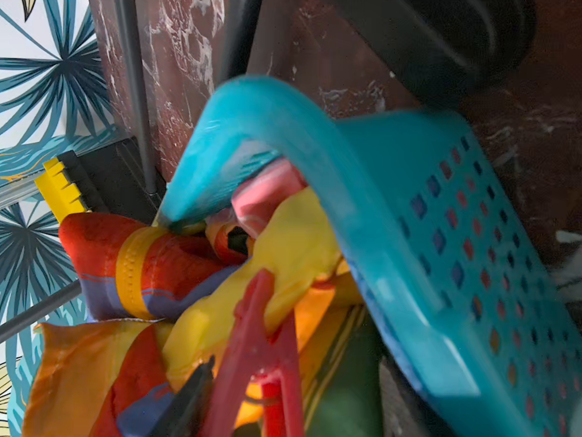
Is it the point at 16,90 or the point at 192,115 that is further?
the point at 16,90

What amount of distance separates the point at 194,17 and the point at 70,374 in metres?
0.254

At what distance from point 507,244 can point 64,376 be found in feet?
0.689

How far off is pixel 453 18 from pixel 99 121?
2.786 feet

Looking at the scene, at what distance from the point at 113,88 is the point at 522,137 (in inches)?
25.72

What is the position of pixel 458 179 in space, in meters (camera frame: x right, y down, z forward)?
(0.058, -0.013, 0.111)

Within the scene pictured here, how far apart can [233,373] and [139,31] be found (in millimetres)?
407

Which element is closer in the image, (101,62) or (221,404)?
(221,404)

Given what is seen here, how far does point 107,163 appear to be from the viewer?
63.1 centimetres

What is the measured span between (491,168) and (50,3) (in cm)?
62.9

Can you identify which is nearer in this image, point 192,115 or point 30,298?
point 192,115

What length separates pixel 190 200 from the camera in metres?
0.155

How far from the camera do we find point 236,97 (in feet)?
0.260

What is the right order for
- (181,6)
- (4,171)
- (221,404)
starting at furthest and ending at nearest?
(4,171) > (181,6) > (221,404)

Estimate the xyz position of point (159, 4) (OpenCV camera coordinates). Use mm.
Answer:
(-128, -195, 304)

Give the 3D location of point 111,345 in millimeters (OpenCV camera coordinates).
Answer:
(-91, 59, 171)

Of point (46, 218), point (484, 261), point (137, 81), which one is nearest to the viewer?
point (484, 261)

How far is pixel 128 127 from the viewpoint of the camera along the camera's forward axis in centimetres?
64.3

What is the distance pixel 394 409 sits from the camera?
0.297 feet

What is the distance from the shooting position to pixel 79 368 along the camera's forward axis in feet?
0.555

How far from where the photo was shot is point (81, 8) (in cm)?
50.6

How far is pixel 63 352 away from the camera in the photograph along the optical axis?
173 millimetres

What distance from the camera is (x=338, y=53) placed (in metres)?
0.176
